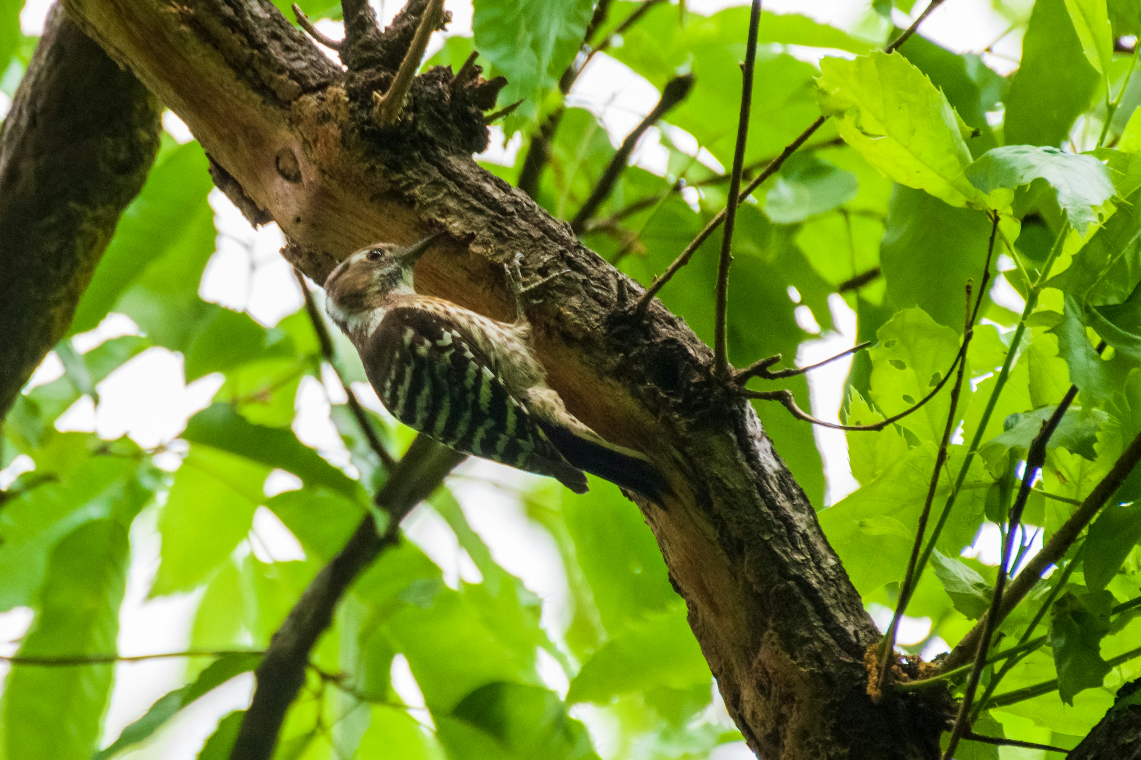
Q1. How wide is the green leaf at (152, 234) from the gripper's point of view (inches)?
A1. Just about 1.5 in.

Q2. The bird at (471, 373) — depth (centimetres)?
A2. It's about 40.4 cm away.

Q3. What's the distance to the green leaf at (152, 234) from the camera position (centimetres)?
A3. It's roughly 44.6 cm from the lens.

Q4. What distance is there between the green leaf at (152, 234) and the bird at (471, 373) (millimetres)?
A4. Just about 147 mm.

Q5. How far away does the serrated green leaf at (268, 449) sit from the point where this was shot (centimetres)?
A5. Roughly 42.4 cm from the viewpoint.

